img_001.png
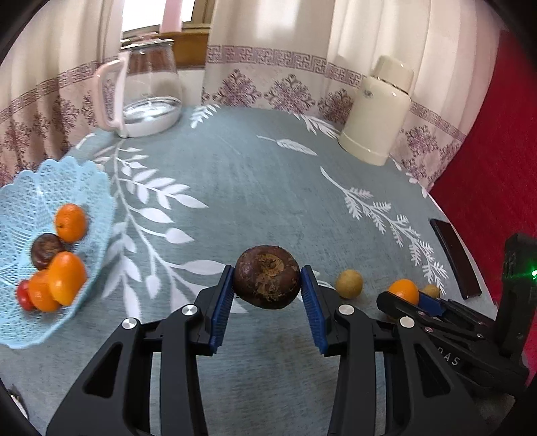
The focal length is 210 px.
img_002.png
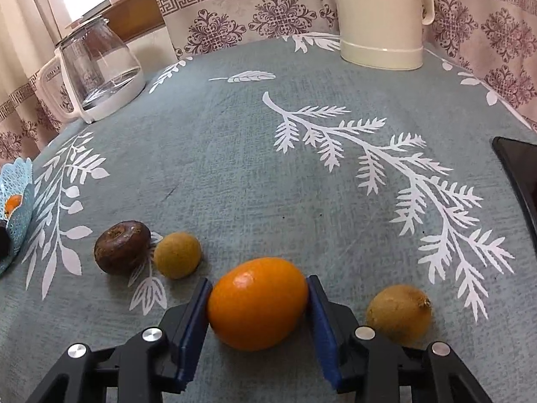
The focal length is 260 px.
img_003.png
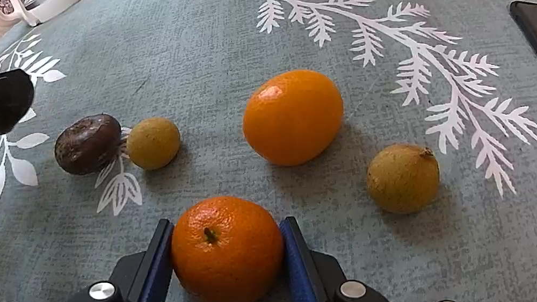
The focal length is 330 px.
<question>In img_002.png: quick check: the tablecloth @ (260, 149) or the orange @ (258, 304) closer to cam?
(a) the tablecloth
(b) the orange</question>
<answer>(b)</answer>
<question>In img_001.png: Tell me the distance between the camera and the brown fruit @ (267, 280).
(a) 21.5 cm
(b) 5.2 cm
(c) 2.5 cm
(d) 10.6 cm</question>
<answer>(d)</answer>
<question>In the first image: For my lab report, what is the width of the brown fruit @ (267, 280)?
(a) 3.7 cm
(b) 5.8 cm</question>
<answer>(a)</answer>
